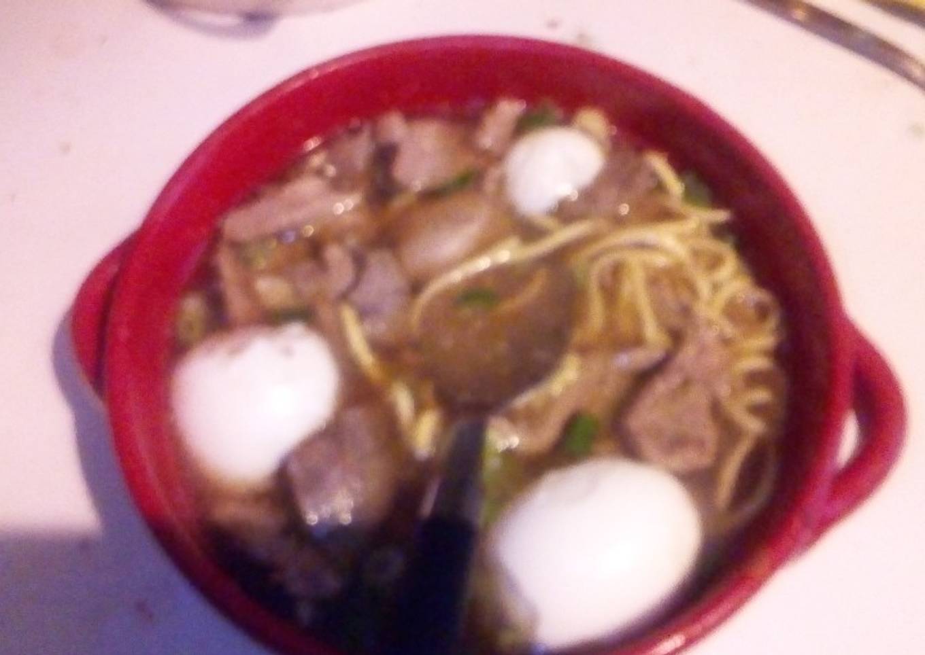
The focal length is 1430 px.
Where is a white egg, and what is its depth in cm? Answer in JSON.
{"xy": [596, 547], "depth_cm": 31.3}
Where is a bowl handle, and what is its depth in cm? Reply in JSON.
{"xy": [871, 434], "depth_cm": 32.2}
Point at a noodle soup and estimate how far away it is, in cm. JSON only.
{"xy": [491, 334], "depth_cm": 35.2}
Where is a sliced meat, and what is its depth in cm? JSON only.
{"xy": [572, 396], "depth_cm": 34.8}
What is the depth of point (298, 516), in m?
0.332
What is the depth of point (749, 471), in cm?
34.1
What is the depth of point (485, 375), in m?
0.346
